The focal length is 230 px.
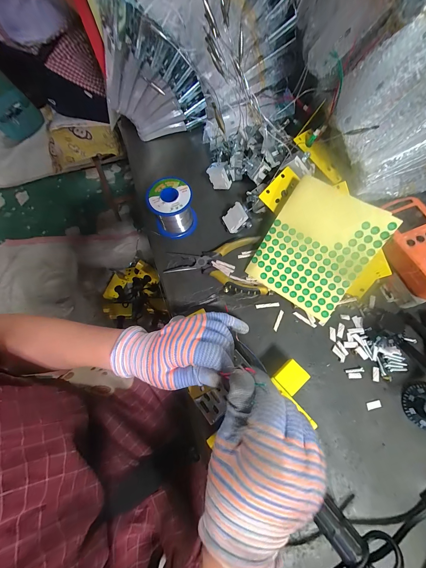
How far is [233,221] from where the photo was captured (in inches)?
13.67

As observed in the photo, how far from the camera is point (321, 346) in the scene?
30.5 centimetres

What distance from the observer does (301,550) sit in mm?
239

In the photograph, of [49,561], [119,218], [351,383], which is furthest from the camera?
[119,218]

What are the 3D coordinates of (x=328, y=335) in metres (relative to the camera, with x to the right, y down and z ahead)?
(0.154, 0.069, 0.308)

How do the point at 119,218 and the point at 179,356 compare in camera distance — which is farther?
the point at 119,218

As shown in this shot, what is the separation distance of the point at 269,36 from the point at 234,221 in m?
0.308

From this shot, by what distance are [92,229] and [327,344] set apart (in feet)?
4.733

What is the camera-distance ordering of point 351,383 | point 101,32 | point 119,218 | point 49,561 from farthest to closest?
1. point 119,218
2. point 101,32
3. point 351,383
4. point 49,561

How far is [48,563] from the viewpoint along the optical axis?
6.24 inches

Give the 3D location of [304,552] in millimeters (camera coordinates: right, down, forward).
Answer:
(94, 278, 238)

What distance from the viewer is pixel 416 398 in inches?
10.75

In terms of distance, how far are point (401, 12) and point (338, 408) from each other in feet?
1.542

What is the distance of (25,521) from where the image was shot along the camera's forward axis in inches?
6.47

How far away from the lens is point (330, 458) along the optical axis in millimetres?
265

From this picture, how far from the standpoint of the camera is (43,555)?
6.28 inches

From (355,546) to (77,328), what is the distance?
1.173 feet

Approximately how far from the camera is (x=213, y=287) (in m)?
0.341

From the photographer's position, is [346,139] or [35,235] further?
[35,235]

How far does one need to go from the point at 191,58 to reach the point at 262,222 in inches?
11.26

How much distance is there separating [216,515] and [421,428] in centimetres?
26.8

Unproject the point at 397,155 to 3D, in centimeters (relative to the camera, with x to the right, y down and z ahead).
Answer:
(23.8, -16.5, 29.6)

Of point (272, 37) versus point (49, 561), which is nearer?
point (49, 561)
